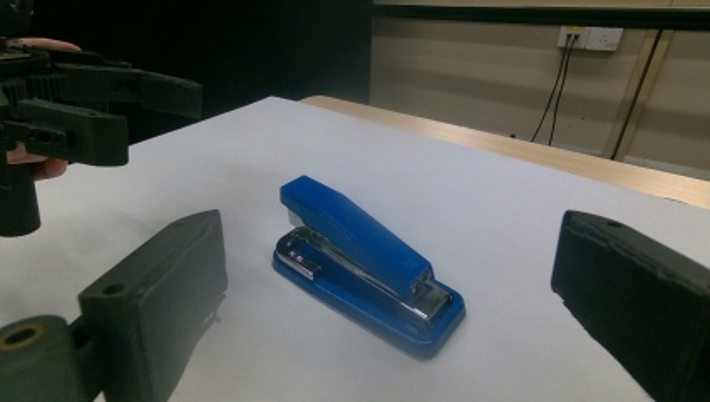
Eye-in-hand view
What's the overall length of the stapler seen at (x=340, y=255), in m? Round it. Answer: 0.13 m end to end.
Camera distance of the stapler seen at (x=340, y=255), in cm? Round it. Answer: It's 23 cm away.
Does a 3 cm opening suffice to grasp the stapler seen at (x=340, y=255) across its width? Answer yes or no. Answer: no
